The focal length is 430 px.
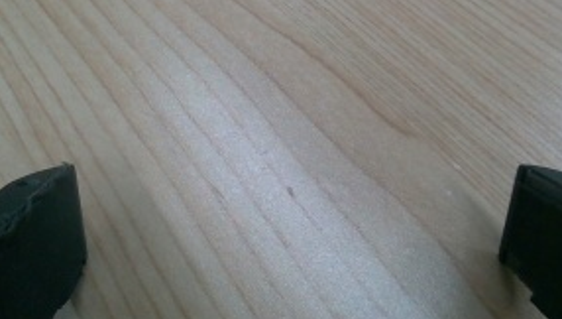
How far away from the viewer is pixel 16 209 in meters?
0.06

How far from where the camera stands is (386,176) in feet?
0.35

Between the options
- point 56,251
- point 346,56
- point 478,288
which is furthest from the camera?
point 346,56

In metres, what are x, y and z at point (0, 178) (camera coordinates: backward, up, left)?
(-0.100, -0.005, 0.068)

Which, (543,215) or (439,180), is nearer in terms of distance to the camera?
(543,215)

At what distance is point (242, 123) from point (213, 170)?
0.01 m

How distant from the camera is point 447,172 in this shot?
0.11m

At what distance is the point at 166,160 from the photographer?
0.342 feet

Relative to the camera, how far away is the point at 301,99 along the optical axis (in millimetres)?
114

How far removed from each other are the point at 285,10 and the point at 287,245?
2.78 inches

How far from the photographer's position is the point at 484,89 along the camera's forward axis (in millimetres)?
118

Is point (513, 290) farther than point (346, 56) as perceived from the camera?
No

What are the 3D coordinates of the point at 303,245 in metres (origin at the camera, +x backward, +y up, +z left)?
(-0.097, -0.019, -0.005)

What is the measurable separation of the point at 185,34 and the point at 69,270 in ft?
0.24

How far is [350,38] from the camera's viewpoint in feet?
0.41

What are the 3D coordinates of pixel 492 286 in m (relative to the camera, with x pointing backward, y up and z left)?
(-0.095, -0.027, -0.046)

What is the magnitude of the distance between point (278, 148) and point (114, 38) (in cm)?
5.9

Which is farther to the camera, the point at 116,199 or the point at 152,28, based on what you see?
the point at 152,28

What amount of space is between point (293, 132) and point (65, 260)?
60 millimetres

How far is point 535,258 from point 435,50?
6.6cm

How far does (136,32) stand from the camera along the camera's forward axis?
12.2 centimetres

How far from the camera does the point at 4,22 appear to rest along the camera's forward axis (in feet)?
0.40

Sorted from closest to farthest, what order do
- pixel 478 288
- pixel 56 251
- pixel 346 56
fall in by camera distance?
1. pixel 56 251
2. pixel 478 288
3. pixel 346 56
